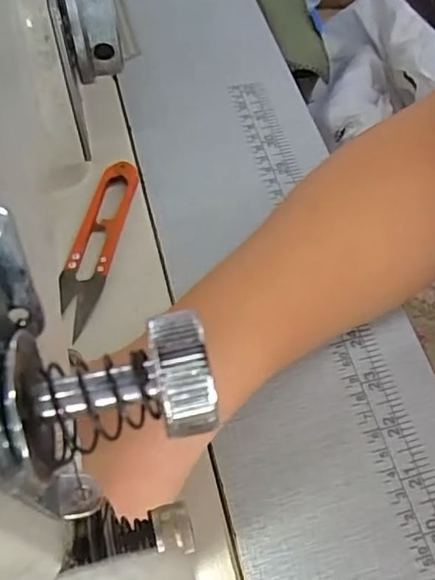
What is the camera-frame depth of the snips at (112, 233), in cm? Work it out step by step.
Edges: (138, 171), (72, 337)
True span parallel to the image plane ~ 10.3 cm
Span in pixels = sqrt((138 - 72)**2 + (337 - 171)**2) = 179 px
Focal length ~ 570 px
Distance from the camera = focal length * true span / span in pixels = 570 * 10.3 / 179 = 32.8 cm
